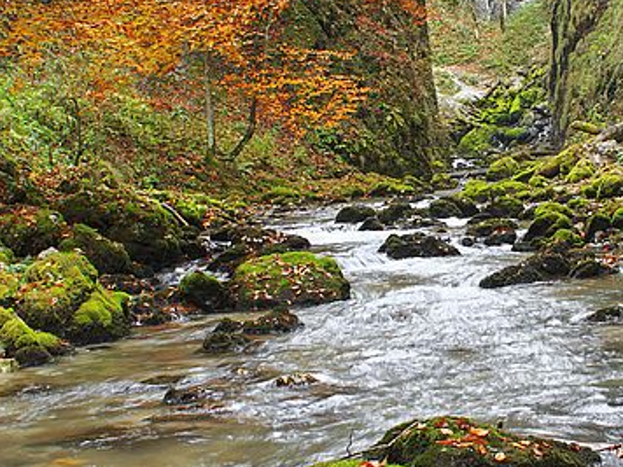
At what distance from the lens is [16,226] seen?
11.7m

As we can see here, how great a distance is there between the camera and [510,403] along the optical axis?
22.0 ft

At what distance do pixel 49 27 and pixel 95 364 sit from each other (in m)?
6.17

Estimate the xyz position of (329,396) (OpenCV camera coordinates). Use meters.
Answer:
(0.16, 1.26, 7.38)

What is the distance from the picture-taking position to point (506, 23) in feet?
181

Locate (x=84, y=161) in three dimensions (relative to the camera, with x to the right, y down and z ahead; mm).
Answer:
(-3526, -1159, 15877)

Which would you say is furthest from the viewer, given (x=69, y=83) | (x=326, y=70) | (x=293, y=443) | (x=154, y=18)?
(x=326, y=70)

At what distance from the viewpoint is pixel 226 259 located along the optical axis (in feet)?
43.7

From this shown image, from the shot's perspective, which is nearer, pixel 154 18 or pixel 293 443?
pixel 293 443

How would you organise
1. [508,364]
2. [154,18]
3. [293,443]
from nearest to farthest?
[293,443]
[508,364]
[154,18]

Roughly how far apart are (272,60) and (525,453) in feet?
61.1

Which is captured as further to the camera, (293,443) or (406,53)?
(406,53)

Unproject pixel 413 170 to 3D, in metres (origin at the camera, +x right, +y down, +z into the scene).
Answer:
(2.97, -1.81, 26.83)

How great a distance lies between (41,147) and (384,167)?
11.9 meters

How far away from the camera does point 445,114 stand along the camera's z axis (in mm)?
40048

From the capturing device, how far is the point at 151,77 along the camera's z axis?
20748 mm

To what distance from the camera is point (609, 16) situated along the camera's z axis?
28525 millimetres

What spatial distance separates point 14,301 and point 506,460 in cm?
646

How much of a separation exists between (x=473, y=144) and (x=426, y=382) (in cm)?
3148

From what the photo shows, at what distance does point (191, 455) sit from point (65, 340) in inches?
153

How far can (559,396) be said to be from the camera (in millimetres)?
6709

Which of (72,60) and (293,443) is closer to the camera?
(293,443)

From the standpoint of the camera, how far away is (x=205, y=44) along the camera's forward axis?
17019 mm
